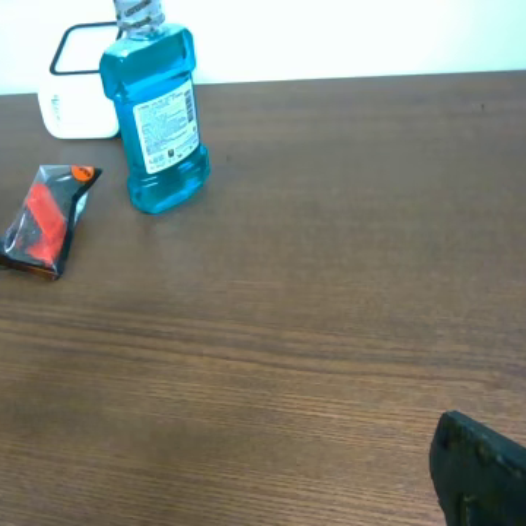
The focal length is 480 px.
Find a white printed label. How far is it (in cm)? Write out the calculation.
Pixel: (165, 116)
Edge pixels: (162, 95), (176, 162)
Apparent size = sqrt((176 - 162)^2 + (162 - 95)^2) = 68 px
True size: about 5.5 cm
Distance = focal length * true size / apparent size = 480 * 5.5 / 68 = 38.8 cm
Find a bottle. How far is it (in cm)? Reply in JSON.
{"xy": [149, 60], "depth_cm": 33.1}
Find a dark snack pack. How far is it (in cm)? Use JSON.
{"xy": [29, 250], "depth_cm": 35.4}
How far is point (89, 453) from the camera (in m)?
0.251
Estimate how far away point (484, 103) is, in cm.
48.1
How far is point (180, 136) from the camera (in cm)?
38.0
